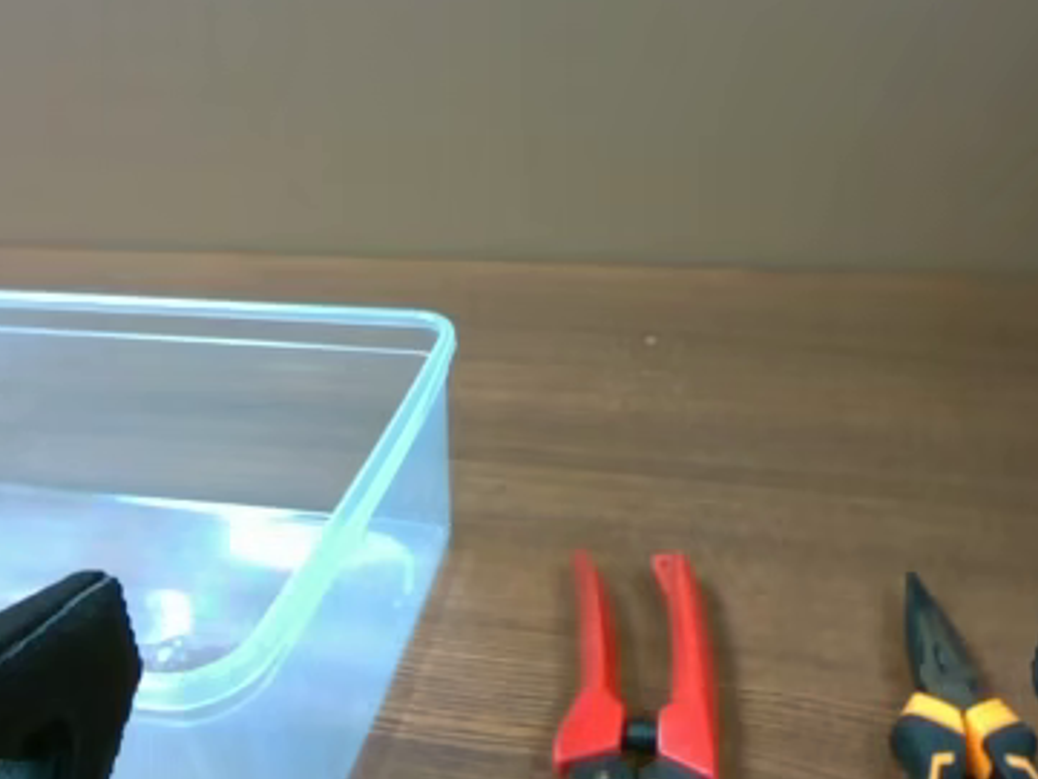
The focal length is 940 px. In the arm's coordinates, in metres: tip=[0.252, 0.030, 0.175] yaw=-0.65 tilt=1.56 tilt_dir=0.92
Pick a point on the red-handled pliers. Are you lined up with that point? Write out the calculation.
Red-handled pliers: at (602, 734)
Where the gripper would land if it went straight down: below the picture
Gap right in the picture: about -0.003 m
Gap up in the picture: about 0.130 m
Picture right, in the arm's axes = (cos(yaw), sin(yaw)) = (cos(-0.65), sin(-0.65)) = (0.796, -0.605)
Picture up, in the arm's axes = (-sin(yaw), cos(yaw)) = (0.605, 0.796)
Move = gap right * picture right + gap up * picture up = -0.003 * (0.796, -0.605) + 0.130 * (0.605, 0.796) = (0.076, 0.105) m
Goal = tip + move = (0.252, 0.030) + (0.076, 0.105) = (0.328, 0.135) m
Length of the move = sqrt(0.076^2 + 0.105^2) = 0.130 m
Lined up (within 0.02 m)? 0.130 >= 0.02, so no
